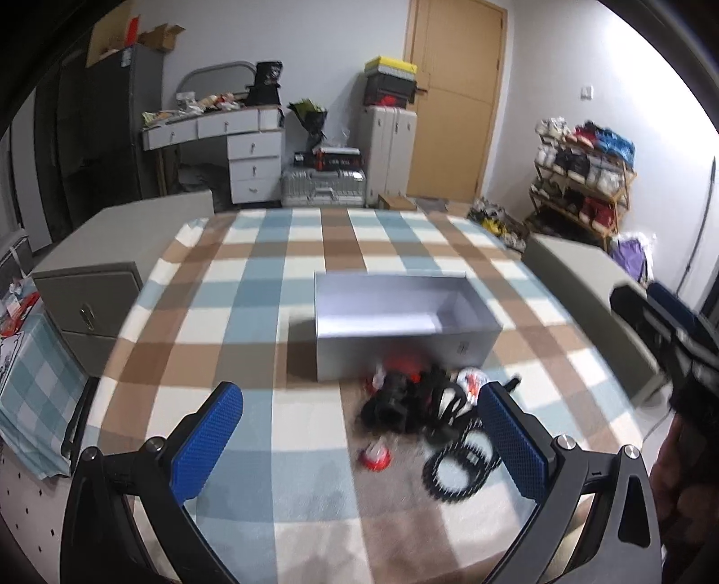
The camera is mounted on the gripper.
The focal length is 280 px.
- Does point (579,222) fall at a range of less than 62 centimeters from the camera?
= Nope
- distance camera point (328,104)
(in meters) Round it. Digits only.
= 1.64
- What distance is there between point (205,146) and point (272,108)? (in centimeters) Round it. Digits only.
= 72
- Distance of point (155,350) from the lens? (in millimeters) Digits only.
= 256
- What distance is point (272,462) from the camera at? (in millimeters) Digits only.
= 189
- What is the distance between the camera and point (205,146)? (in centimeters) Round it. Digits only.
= 159
